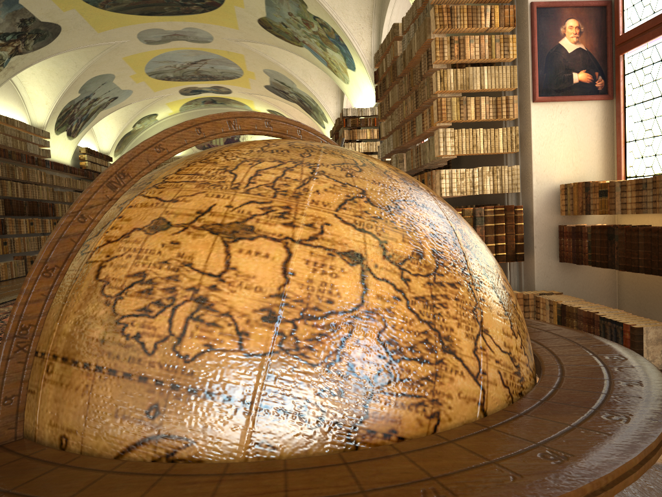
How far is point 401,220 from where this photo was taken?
2.61 ft

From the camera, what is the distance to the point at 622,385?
82cm

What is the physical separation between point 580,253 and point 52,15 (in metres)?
15.2

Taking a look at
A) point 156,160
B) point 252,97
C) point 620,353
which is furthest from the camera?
point 252,97

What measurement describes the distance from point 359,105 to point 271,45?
4.03 meters

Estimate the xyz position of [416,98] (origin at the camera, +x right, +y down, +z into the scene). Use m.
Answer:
(1.00, -1.88, 6.69)

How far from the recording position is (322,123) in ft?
77.8

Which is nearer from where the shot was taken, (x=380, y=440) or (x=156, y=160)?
(x=380, y=440)

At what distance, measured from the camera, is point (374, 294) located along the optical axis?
70 cm

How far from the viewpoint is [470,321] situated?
76cm

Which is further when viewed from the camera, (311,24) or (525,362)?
(311,24)

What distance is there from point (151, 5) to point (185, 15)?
3.69 ft

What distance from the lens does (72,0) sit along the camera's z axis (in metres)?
14.9

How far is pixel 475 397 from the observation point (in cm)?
73

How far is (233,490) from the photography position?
0.56 meters

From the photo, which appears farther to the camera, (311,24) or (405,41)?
(311,24)

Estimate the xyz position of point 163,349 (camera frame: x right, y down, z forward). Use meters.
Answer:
(-0.20, 0.10, 0.67)

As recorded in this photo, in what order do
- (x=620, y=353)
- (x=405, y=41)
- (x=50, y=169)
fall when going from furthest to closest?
(x=50, y=169)
(x=405, y=41)
(x=620, y=353)

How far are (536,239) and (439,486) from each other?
19.2ft

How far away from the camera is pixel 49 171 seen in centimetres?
2170

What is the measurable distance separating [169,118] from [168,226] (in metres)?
31.7

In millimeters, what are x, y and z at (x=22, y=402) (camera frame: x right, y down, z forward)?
(-393, 181, 731)

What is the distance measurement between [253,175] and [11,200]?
1905cm
